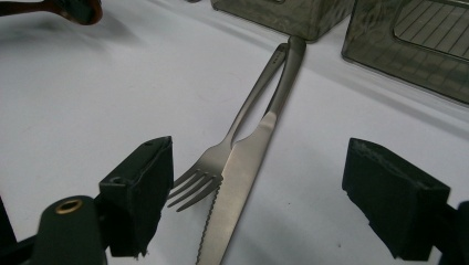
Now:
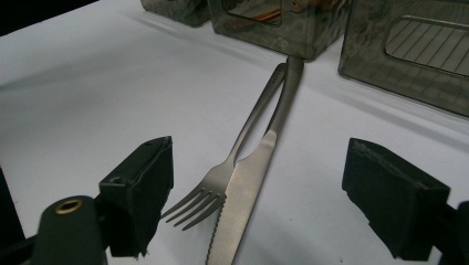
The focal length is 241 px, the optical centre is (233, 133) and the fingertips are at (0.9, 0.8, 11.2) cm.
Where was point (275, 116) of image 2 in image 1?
[275, 98]
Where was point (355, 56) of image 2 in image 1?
[360, 38]
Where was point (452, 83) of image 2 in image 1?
[459, 69]
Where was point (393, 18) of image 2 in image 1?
out of view
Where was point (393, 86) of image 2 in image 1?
[397, 71]
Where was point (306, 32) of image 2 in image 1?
[311, 11]
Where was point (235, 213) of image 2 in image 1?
[231, 195]
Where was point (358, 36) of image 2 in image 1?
[366, 17]
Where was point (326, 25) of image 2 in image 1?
[332, 5]
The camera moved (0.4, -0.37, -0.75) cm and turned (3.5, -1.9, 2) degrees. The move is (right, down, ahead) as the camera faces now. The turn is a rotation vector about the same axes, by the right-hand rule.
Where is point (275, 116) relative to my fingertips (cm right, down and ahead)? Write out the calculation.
Same point in image 1: (275, 98)
Lens distortion: small
Corrected for the turn = (275, 98) rotated by (-3.5, 1.9, -2) degrees = (282, 111)
Parallax in x = 282 - 275 = 7 px, too small to triangulate
Depth ≈ 19.7 cm
Right of the camera = (x - centre x) · depth / focal length = (275 - 233) · 19.7 / 241 = 3.4 cm
Down from the camera = (y - centre y) · depth / focal length = (116 - 133) · 19.7 / 241 = -1.4 cm
Offset = (right, down, depth) - fingertips = (3.4, -1.4, 19.7) - (0.9, 0.8, 11.2) = (2.5, -2.2, 8.5) cm
Would closing now pinch that exact spot? no
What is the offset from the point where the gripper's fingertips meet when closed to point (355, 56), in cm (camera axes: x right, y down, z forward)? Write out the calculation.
Same point in image 1: (360, 38)
Lens distortion: small
Corrected for the turn = (360, 38) rotated by (-3.5, 1.9, -2) degrees = (364, 49)
Parallax in x = 364 - 355 = 9 px, too small to triangulate
Depth ≈ 20.0 cm
Right of the camera = (x - centre x) · depth / focal length = (355 - 233) · 20.0 / 241 = 10.1 cm
Down from the camera = (y - centre y) · depth / focal length = (56 - 133) · 20.0 / 241 = -6.4 cm
Offset = (right, down, depth) - fingertips = (10.1, -6.4, 20.0) - (0.9, 0.8, 11.2) = (9.2, -7.2, 8.8) cm
Would closing now pinch that exact spot? no
